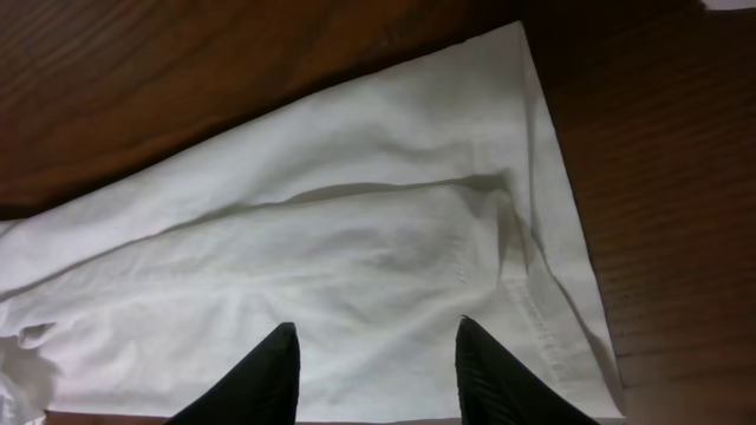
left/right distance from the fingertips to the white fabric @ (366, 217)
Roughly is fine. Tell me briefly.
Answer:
4 millimetres left, more or less.
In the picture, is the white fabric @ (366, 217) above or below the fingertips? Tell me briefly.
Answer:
The white fabric @ (366, 217) appears above the fingertips in the picture.
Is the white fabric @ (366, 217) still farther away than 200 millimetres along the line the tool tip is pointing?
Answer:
nope
